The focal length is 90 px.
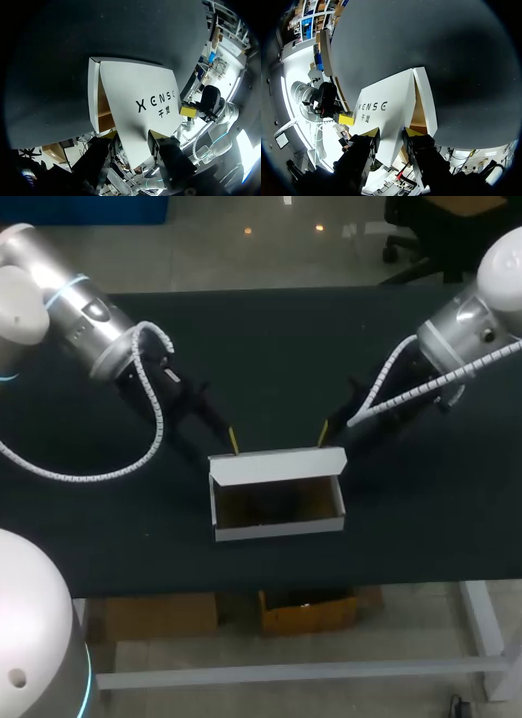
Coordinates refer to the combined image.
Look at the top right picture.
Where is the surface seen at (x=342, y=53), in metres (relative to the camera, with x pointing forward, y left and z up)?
(0.370, 0.278, 0.247)

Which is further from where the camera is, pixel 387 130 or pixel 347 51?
pixel 347 51

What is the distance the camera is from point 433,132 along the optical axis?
0.501 ft

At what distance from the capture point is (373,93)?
198mm

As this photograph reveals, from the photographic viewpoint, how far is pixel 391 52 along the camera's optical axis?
0.177 m

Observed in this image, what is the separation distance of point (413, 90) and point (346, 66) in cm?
38.9

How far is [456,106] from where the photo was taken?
0.417 ft

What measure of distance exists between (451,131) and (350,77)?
1.500 feet

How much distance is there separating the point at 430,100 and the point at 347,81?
1.463 feet

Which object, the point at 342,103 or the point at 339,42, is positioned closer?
the point at 339,42

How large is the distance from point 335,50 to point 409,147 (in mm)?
672

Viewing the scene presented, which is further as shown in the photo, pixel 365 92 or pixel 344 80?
pixel 344 80

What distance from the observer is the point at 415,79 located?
0.447ft

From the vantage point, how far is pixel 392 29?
14.7 cm

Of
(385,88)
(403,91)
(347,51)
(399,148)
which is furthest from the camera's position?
(347,51)

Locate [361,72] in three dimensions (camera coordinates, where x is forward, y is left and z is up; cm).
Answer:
(30.0, 11.9, 9.8)

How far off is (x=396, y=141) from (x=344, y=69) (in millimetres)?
463

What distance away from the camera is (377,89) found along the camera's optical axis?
188 millimetres

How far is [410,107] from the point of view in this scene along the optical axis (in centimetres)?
12.9

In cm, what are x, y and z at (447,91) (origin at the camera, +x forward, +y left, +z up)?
(13.2, -9.9, 1.3)

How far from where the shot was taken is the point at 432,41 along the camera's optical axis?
11.3 centimetres

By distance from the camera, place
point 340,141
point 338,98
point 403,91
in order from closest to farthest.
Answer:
1. point 403,91
2. point 338,98
3. point 340,141

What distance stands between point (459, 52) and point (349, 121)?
1.064 feet
